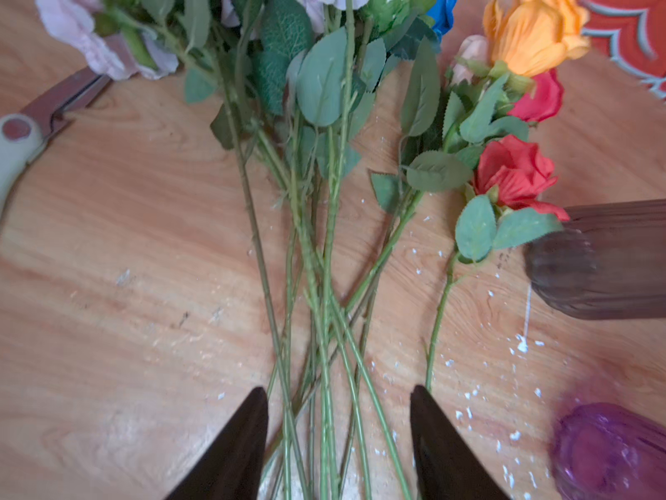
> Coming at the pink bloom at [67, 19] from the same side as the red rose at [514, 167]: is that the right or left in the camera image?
right
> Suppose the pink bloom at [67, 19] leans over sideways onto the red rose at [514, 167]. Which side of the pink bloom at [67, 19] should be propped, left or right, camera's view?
right
